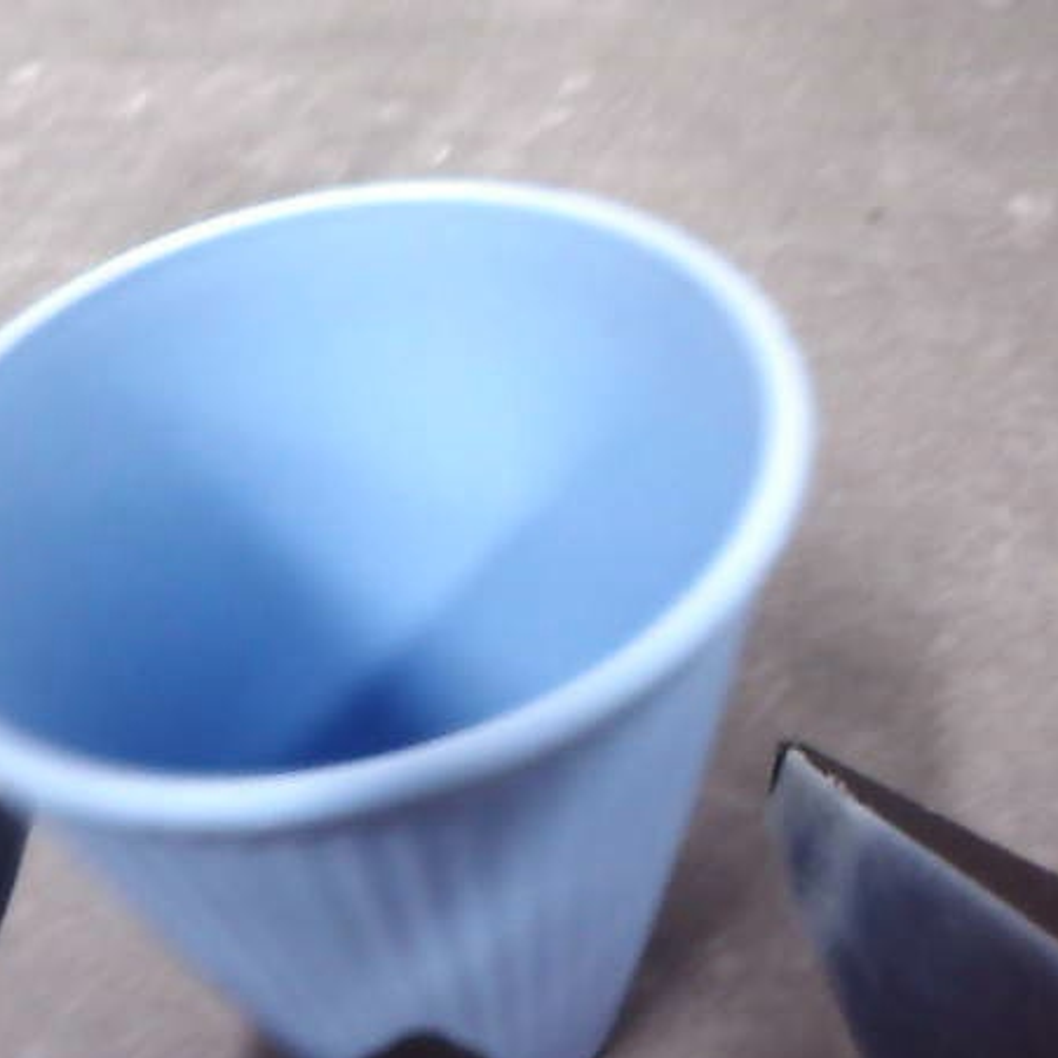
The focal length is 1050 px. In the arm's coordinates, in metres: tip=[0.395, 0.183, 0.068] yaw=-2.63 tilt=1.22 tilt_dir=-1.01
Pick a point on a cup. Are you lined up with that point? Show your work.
Cup: pixel (341, 543)
Spot straight below the gripper: (439, 962)
Offset right in the picture: about -0.008 m
Offset up in the picture: about 0.030 m
Picture right, in the arm's axes = (cos(yaw), sin(yaw)) = (cos(-2.63), sin(-2.63)) = (-0.872, -0.490)
Picture up, in the arm's axes = (-sin(yaw), cos(yaw)) = (0.490, -0.872)
Move = offset right * picture right + offset up * picture up = -0.008 * (-0.872, -0.490) + 0.030 * (0.490, -0.872) = (0.022, -0.022) m
Target = tip + move = (0.395, 0.183) + (0.022, -0.022) = (0.417, 0.161) m
Distance to move = sqrt(0.022^2 + (-0.022)^2) = 0.031 m
Lined up (within 0.02 m)? 0.031 >= 0.02, so no
